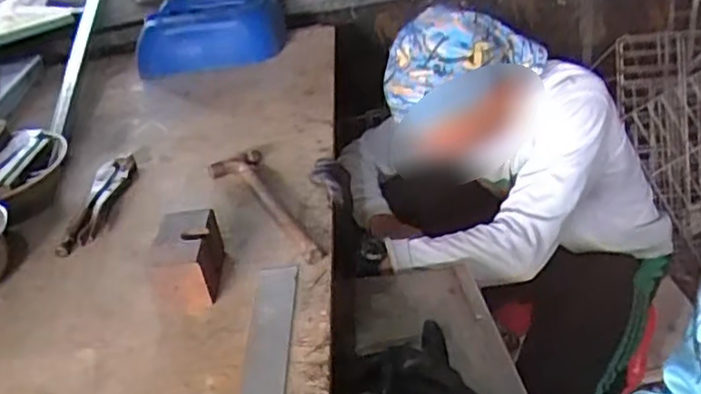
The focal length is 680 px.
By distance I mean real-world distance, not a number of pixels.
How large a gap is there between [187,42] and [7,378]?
79.7 cm

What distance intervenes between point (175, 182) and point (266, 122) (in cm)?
20.0

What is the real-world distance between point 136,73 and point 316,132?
1.608 ft

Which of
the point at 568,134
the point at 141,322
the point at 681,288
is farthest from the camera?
the point at 681,288

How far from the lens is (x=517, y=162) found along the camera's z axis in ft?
3.605

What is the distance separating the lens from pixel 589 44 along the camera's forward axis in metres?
1.701

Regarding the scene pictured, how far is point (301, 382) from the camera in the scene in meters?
0.642

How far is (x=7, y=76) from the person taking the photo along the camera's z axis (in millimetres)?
1347

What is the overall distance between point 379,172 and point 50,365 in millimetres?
799

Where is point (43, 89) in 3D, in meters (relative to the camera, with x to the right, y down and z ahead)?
(-0.626, -0.219, 1.378)

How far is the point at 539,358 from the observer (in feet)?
3.728

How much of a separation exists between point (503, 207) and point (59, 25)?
1.068 meters

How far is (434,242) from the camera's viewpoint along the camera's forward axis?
97.8 centimetres

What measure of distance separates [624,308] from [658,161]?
0.664 meters

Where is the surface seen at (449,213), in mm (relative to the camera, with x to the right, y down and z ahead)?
(185, 31, 1255)

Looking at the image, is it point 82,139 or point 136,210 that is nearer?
point 136,210

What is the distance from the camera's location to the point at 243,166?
97.1 cm

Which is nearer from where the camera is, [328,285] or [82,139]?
[328,285]

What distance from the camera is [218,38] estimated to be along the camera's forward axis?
1.345 meters

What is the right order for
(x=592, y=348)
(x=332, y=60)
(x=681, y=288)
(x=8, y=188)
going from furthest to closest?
(x=681, y=288), (x=332, y=60), (x=592, y=348), (x=8, y=188)

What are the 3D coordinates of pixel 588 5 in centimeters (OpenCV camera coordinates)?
(58.7, -47.1, 166.6)

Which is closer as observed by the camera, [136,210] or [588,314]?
[136,210]

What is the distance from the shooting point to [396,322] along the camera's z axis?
2.810ft
